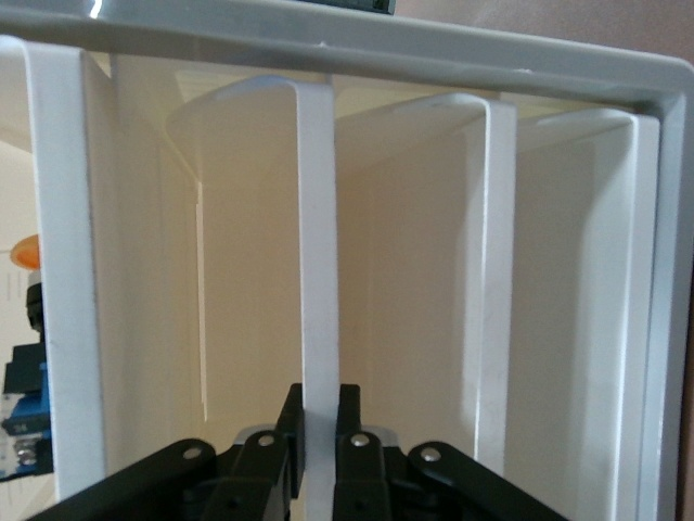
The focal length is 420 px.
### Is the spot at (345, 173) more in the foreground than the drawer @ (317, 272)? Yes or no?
No

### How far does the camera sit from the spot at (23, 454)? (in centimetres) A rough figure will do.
12 centimetres

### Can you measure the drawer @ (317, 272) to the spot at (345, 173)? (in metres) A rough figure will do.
0.16 metres

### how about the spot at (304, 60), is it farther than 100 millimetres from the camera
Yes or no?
Yes

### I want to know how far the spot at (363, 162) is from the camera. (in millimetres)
247 millimetres

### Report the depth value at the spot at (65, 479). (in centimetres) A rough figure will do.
11 centimetres

